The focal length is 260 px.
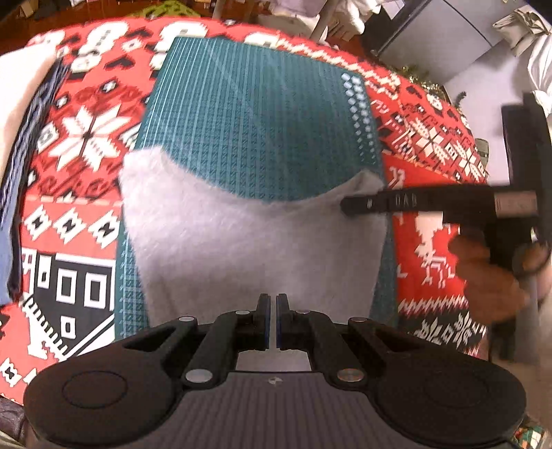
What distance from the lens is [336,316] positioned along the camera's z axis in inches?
9.15

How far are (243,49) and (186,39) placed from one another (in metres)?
0.083

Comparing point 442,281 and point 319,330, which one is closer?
point 319,330

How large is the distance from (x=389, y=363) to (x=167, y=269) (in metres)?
0.179

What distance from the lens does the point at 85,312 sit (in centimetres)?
17.8

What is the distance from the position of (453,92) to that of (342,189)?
1.630 meters

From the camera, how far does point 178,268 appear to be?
0.645 feet

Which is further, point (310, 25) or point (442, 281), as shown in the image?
point (310, 25)

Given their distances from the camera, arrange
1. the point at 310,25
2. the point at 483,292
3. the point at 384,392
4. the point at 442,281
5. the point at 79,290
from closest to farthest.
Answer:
1. the point at 384,392
2. the point at 483,292
3. the point at 79,290
4. the point at 442,281
5. the point at 310,25

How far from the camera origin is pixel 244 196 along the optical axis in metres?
0.242

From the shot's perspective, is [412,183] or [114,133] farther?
[412,183]

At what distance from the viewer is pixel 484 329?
1.077 feet

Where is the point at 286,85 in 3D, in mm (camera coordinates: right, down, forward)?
(15, -199, 287)

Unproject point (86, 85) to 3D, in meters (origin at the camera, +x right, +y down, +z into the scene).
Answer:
(-0.233, -0.191, 0.208)

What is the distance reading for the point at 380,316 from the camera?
26.3 cm

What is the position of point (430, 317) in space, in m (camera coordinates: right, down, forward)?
(0.207, 0.103, 0.288)

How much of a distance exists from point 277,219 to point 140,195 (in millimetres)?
124

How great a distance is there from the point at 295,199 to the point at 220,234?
88 millimetres

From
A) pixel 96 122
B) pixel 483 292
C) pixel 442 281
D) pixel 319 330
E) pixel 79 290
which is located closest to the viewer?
pixel 319 330

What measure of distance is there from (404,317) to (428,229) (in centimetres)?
12.9

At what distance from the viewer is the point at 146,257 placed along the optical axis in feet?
0.630

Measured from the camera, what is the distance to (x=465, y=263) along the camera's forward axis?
6.53 inches

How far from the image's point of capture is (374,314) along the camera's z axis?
0.855ft
